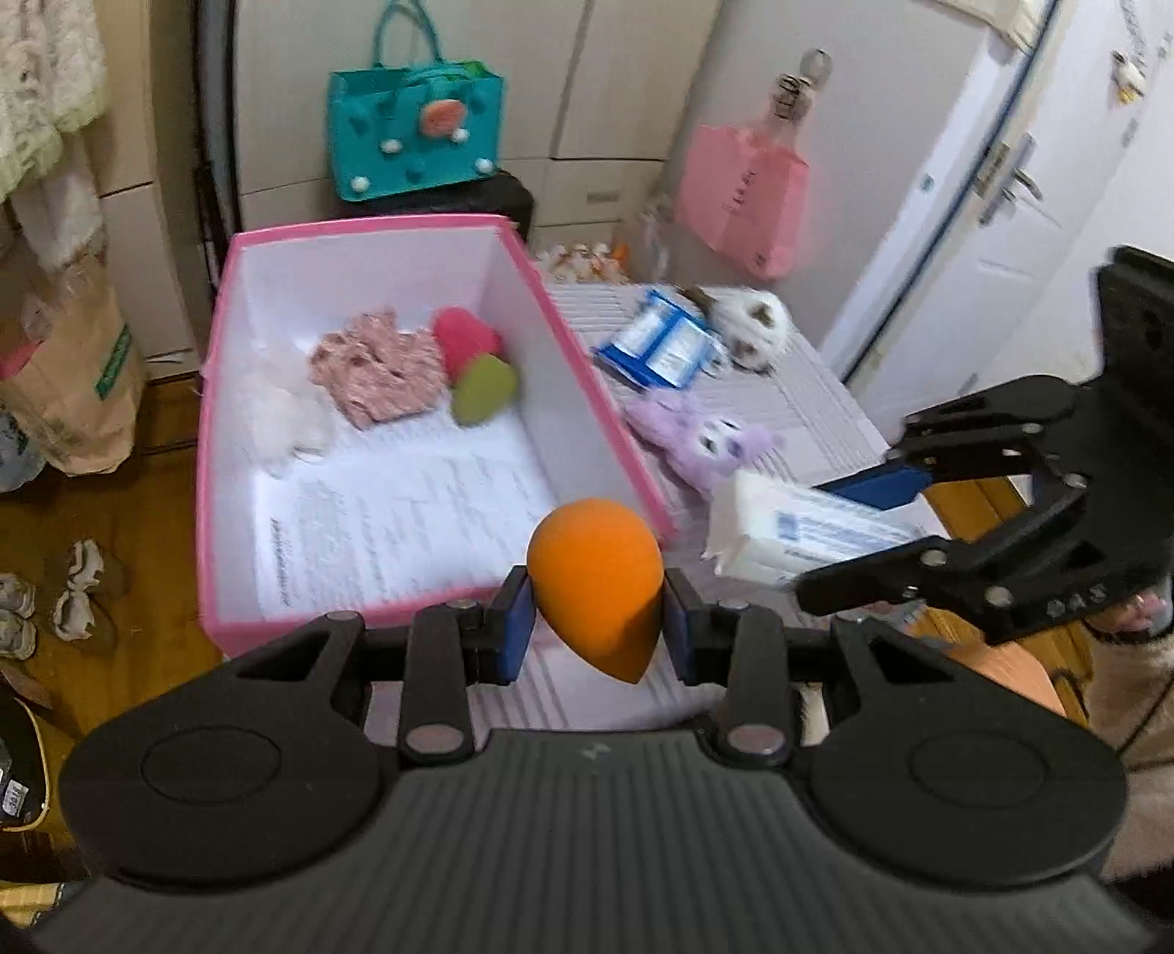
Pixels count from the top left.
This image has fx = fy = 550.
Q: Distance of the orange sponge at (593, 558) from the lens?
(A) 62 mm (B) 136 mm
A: B
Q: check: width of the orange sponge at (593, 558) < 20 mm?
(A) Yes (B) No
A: B
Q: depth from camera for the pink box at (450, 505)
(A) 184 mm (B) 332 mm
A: B
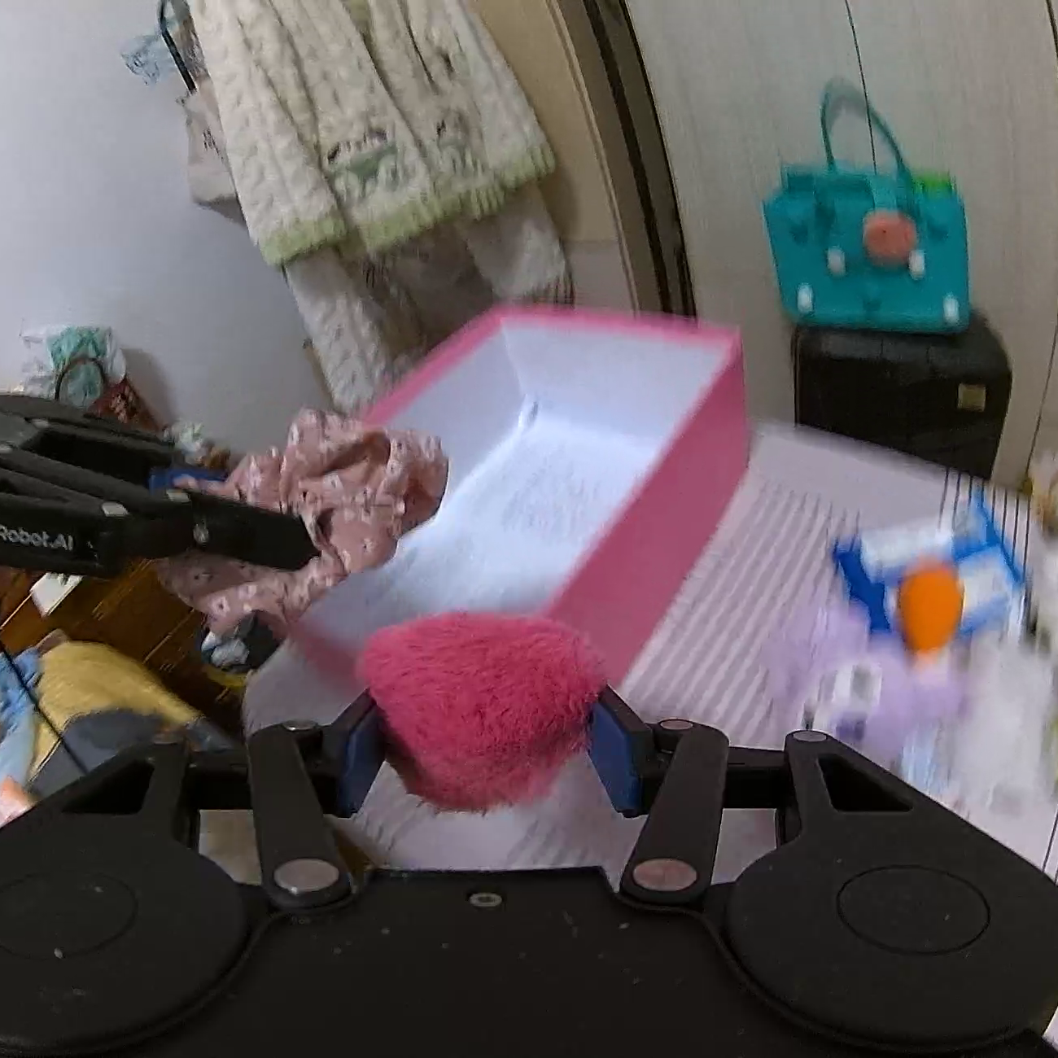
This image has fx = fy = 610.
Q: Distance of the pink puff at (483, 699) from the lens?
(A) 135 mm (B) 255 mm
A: A
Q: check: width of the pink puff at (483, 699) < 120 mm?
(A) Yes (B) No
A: A
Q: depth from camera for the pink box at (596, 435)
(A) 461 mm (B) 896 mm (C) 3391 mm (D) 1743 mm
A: A
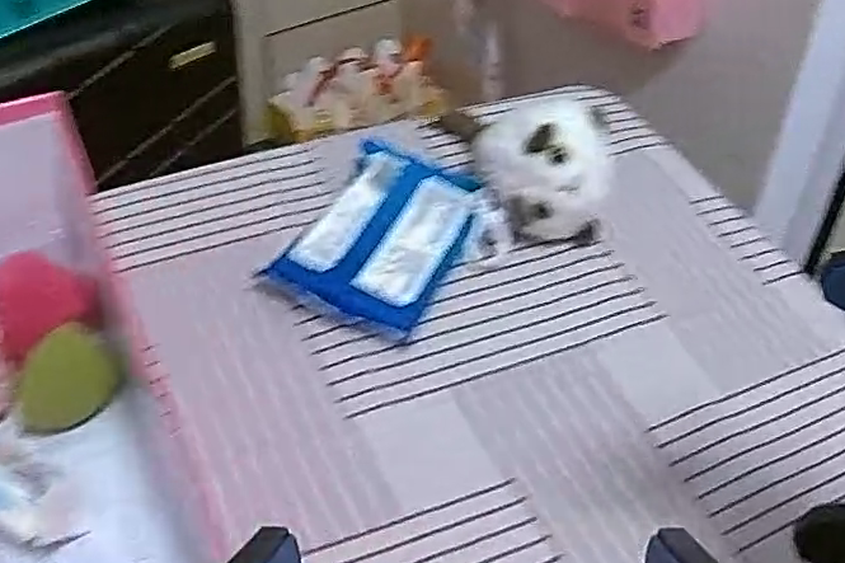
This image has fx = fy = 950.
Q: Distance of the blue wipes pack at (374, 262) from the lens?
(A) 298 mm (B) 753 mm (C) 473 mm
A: C
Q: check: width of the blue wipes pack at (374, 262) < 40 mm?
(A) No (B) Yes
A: A
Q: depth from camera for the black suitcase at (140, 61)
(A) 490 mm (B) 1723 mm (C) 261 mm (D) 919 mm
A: D
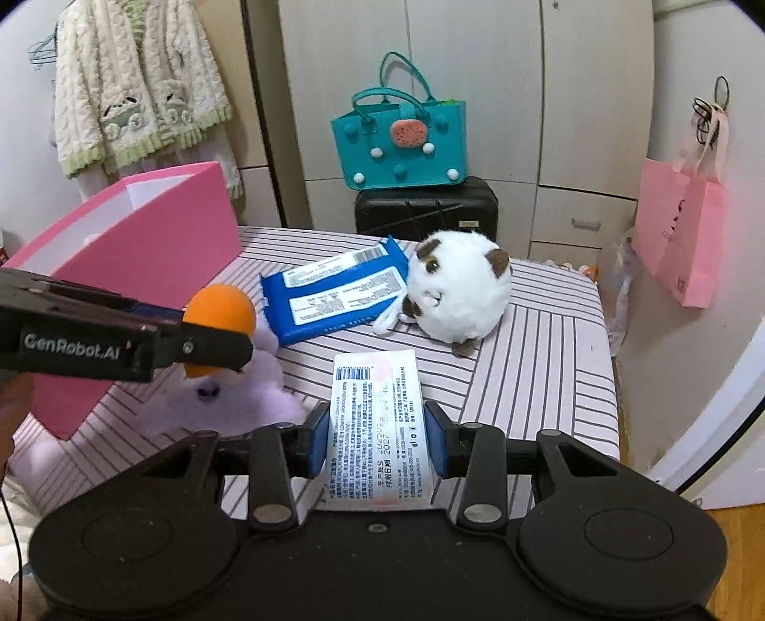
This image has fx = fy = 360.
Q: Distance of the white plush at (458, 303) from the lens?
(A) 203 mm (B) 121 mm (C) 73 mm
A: A
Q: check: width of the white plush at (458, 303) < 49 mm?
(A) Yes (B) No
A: B
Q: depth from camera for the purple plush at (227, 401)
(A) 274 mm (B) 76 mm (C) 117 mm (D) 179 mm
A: D
